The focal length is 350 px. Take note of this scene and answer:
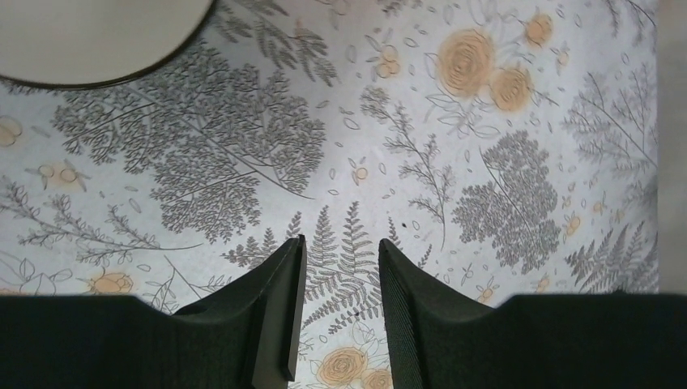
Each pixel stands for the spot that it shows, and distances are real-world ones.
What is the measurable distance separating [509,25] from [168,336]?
0.246 meters

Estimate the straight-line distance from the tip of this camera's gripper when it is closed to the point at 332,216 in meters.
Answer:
0.077

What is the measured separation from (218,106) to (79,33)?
0.214ft

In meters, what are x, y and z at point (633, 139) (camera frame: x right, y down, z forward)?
(0.234, -0.047, 0.279)

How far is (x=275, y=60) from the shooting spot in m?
0.183

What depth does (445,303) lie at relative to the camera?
7.8 cm

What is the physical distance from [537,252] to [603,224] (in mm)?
71

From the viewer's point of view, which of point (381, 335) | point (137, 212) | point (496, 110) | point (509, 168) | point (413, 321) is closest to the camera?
point (413, 321)

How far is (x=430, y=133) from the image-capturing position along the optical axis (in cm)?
22.4

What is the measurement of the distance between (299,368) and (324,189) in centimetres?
14.3

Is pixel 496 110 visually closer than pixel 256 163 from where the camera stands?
No

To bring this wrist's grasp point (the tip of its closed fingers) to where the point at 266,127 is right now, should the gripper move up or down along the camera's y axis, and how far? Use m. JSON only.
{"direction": "up", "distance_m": 0.058}

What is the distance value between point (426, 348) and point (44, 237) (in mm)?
211

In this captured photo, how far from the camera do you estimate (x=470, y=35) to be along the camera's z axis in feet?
0.686

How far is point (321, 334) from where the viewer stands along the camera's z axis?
0.257 meters

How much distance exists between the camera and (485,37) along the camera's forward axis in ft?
0.696

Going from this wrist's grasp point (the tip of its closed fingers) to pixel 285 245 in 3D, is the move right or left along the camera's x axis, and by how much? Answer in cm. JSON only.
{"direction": "left", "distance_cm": 2.0}

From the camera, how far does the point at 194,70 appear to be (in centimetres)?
17.4

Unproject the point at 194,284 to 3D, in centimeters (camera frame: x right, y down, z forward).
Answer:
(-9.3, 5.3, 21.4)

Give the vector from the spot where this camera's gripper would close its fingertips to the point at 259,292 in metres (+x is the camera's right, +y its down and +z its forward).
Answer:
(-0.019, 0.004, -0.063)

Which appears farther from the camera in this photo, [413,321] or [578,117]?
[578,117]

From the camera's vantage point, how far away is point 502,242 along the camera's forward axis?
0.277m

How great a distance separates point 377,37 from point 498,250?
0.189m

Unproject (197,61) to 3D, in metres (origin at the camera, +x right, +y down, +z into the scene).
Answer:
(-0.074, -0.069, 0.173)

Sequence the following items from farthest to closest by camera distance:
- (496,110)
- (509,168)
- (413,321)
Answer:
(509,168)
(496,110)
(413,321)

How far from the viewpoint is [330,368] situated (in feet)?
0.892
